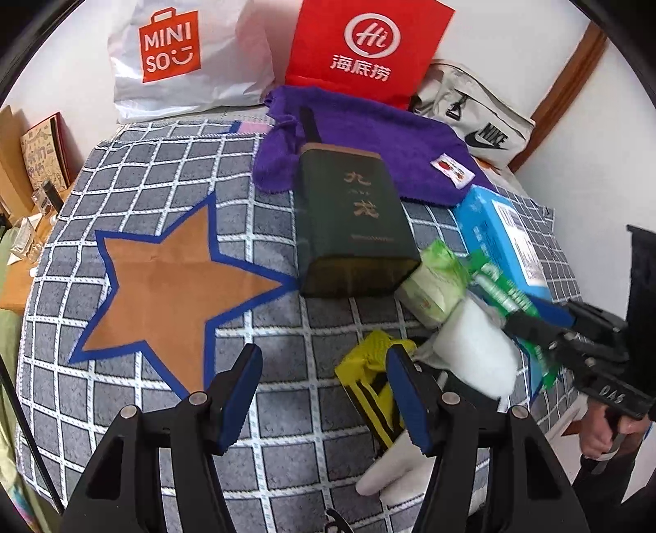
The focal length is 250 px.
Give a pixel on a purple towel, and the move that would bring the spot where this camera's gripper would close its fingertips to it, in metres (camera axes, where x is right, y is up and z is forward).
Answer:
(390, 140), offset (0.105, 0.265, 0.212)

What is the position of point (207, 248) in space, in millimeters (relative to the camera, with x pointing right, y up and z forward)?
(-95, 30, 190)

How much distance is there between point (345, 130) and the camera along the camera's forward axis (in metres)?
0.32

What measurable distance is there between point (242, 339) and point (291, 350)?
3.6 cm

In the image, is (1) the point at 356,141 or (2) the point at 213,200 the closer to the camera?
(2) the point at 213,200

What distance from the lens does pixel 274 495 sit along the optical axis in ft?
0.40

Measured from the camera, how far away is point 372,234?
0.16 m

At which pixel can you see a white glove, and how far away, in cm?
[398,472], 12.3 cm

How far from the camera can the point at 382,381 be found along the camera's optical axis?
16.1 cm

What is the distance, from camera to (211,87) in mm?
231

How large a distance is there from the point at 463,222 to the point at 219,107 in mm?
385

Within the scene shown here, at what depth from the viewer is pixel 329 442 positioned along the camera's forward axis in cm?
15.1

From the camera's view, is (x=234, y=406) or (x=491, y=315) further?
(x=491, y=315)

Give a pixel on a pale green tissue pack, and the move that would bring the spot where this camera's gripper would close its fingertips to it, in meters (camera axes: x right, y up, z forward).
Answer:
(435,283), offset (0.096, 0.036, 0.072)

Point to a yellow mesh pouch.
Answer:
(369, 369)

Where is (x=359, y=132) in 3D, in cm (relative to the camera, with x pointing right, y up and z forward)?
(5.4, 23.2, 33.0)

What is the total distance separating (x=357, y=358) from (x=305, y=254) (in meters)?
0.08

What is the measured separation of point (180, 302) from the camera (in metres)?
0.17

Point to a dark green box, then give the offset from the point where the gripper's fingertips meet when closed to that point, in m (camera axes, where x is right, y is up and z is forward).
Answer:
[353,222], offset (0.019, 0.076, 0.030)

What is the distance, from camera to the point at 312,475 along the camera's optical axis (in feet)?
0.45

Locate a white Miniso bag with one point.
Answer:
(185, 58)

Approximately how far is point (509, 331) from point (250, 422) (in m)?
0.19

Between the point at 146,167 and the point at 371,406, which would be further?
the point at 146,167
